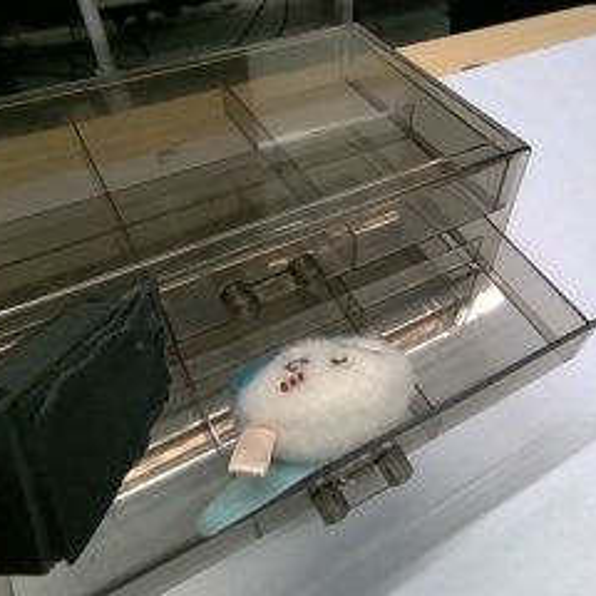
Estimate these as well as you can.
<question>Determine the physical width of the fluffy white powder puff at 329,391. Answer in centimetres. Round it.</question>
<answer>about 6cm</answer>
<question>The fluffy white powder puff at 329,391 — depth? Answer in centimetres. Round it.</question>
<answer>about 17cm</answer>
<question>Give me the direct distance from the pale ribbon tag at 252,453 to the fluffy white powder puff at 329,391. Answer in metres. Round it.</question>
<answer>about 0.03m</answer>
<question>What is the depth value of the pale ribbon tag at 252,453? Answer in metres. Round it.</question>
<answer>about 0.16m</answer>
